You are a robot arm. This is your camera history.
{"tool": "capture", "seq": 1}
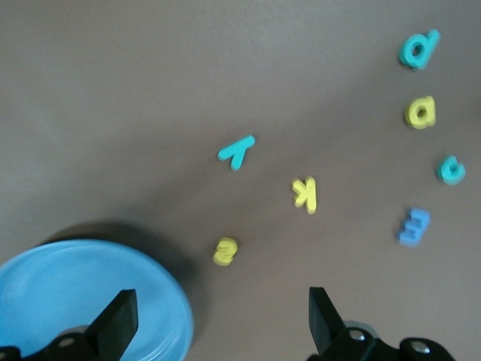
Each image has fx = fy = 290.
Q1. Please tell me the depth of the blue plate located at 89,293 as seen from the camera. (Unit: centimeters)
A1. 29.5cm

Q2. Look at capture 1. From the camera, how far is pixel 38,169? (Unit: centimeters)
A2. 25.9cm

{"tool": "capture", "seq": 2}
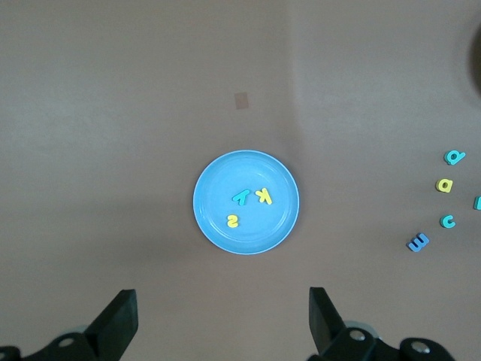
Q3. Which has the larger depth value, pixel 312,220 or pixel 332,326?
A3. pixel 312,220

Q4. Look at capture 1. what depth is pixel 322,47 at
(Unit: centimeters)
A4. 25.1cm

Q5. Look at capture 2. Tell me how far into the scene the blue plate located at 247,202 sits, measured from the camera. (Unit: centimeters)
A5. 56.1cm

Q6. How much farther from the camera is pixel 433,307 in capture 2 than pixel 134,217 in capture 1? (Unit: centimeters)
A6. 30.5cm

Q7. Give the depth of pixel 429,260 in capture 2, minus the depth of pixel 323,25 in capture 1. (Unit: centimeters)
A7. 32.9cm

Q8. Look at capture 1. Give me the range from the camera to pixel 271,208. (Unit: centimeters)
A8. 29.3cm

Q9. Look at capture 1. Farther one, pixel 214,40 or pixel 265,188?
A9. pixel 265,188

